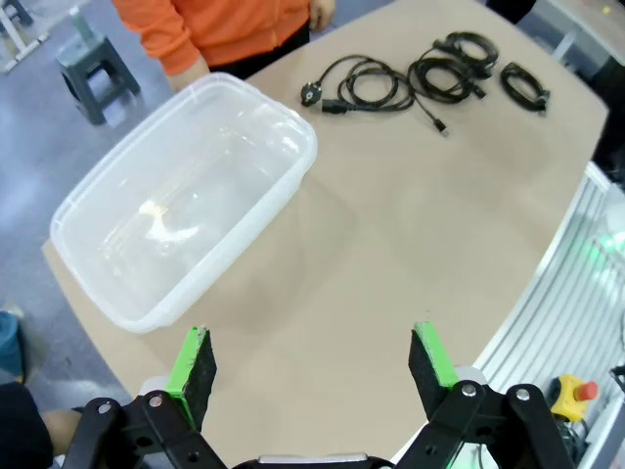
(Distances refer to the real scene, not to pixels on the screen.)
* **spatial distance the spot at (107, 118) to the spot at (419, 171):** 180.6cm
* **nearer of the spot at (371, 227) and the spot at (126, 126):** The spot at (371, 227)
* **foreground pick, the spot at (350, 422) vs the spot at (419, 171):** The spot at (350, 422)
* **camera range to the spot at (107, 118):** 167.3cm
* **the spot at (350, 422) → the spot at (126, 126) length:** 180.5cm
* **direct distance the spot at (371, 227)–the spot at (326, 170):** 11.4cm
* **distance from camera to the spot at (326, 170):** 54.6cm
